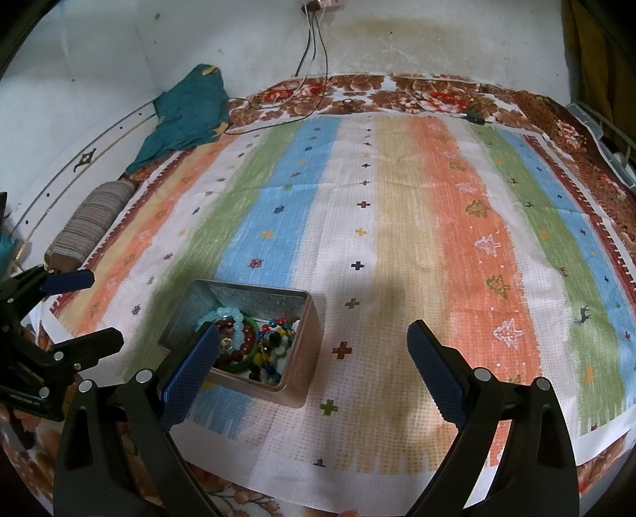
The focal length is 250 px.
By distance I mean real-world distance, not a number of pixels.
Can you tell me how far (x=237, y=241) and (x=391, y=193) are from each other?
260 millimetres

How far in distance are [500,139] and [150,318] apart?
0.894m

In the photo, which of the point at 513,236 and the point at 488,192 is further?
the point at 488,192

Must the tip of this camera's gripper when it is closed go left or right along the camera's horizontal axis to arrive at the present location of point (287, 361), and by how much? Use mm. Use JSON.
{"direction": "left", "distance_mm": 23}

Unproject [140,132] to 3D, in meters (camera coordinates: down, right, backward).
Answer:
(-0.635, -0.877, -0.853)

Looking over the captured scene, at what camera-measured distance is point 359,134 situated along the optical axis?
1.820 feet

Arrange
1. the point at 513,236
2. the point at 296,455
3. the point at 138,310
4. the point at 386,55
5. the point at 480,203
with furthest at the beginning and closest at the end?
the point at 386,55, the point at 480,203, the point at 138,310, the point at 513,236, the point at 296,455

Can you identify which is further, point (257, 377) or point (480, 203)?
point (480, 203)

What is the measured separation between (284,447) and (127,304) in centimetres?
34.0

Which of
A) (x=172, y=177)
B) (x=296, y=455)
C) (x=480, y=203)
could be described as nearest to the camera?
(x=296, y=455)

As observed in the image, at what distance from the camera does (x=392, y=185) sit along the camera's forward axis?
15.27 inches

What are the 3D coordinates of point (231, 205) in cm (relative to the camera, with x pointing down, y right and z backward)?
(-10.6, -16.7, -44.4)

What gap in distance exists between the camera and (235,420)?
190mm

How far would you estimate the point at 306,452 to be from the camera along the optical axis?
0.161 meters

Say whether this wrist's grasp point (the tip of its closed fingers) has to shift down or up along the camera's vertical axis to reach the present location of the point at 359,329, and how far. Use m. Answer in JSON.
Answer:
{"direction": "down", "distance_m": 0.034}

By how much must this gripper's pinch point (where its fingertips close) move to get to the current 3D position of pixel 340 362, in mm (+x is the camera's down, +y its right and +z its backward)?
(61, 21, -90)

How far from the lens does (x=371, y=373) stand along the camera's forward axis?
0.208m

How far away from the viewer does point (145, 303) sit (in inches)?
12.27

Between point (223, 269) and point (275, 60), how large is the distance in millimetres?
1000

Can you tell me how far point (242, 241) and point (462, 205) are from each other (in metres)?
0.356

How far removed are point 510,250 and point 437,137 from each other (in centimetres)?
37.0

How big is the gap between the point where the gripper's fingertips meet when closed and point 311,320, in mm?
82

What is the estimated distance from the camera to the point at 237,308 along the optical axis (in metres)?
0.271

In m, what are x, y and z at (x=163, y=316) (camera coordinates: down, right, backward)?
(0.080, -0.218, -0.291)

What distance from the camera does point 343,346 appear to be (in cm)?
23.1

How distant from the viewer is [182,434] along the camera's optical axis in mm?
176
